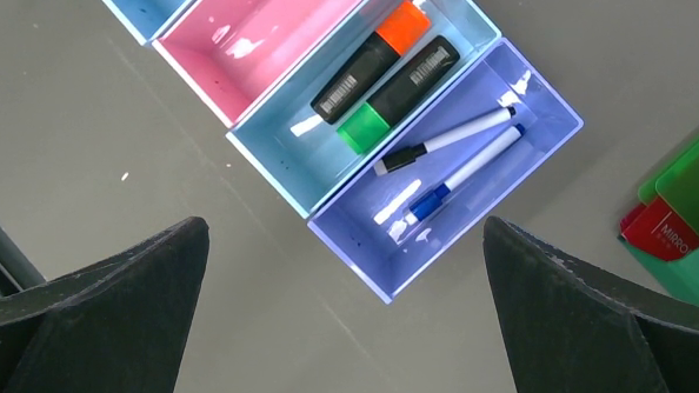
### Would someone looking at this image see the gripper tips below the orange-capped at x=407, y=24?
Yes.

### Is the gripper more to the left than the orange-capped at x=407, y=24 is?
Yes.

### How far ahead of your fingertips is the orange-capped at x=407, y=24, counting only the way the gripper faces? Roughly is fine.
21 centimeters.

